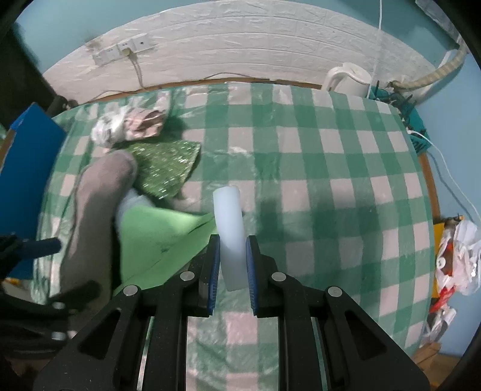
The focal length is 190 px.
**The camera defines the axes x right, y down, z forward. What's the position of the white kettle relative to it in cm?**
(38.1, -37.4, 43.1)

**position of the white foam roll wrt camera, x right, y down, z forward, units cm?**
(-0.1, 2.2, 11.6)

